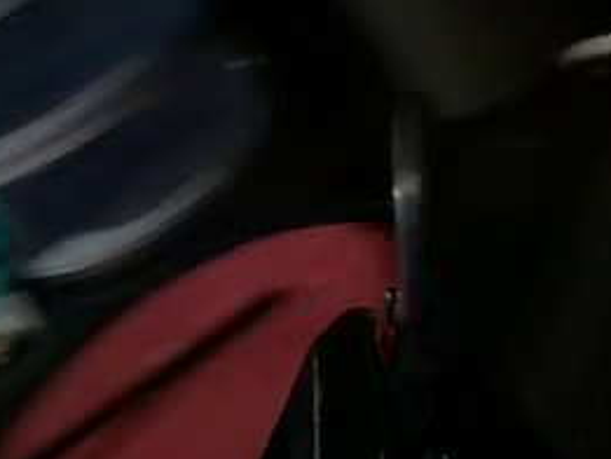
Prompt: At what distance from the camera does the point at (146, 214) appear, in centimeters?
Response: 64.2cm.

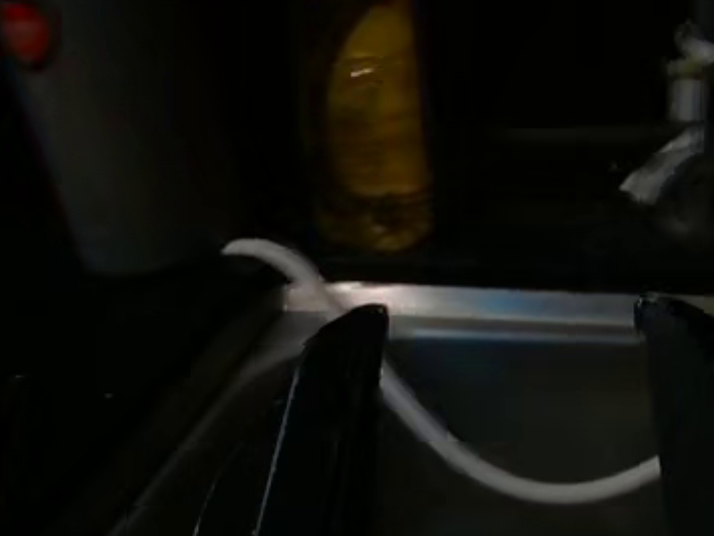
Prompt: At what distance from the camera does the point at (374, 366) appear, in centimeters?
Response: 9.2cm.

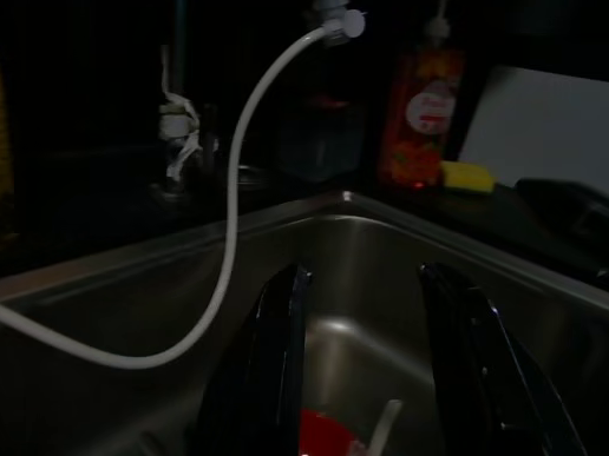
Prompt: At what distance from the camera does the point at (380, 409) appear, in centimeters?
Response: 58.0cm.

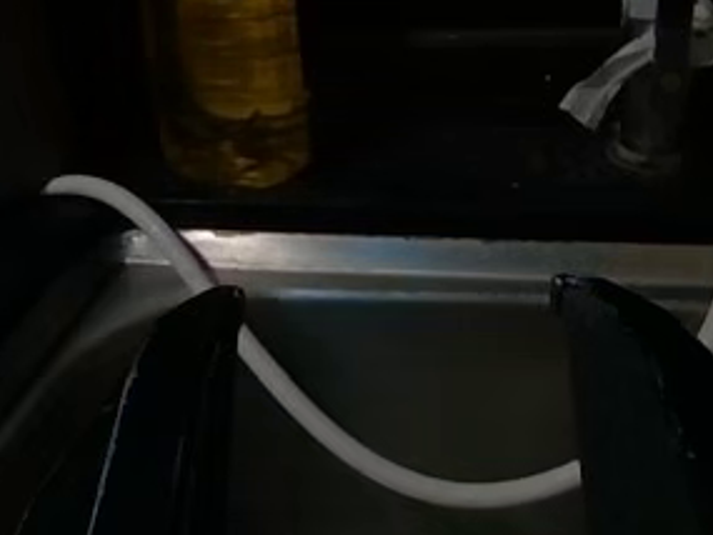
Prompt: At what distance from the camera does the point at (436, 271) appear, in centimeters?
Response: 45.1cm.

